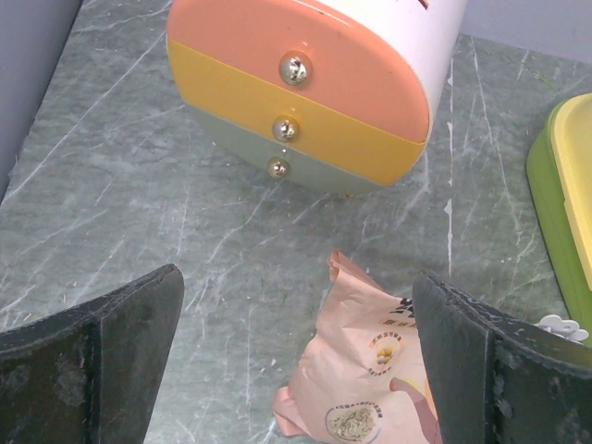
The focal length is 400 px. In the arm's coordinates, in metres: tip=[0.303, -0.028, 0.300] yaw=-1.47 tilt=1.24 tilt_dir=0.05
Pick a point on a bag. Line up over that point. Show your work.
Bag: pixel (353, 400)
Where the gripper would land: (261, 332)
Error right in the picture ≈ 0.075 m
Error up in the picture ≈ -0.059 m
Picture right, in the arm's axes = (cos(yaw), sin(yaw)) = (cos(-1.47), sin(-1.47)) = (0.101, -0.995)
Picture up, in the arm's axes = (-sin(yaw), cos(yaw)) = (0.995, 0.101)
Move = error right × picture right + error up × picture up = 0.075 × (0.101, -0.995) + (-0.059) × (0.995, 0.101) = (-0.051, -0.081) m
New position = tip + move = (0.303, -0.028) + (-0.051, -0.081) = (0.252, -0.109) m
Length of the move = √((-0.051)² + (-0.081)²) = 0.096 m
Lined up already (within 0.02 m)? 0.096 ≥ 0.02, so no
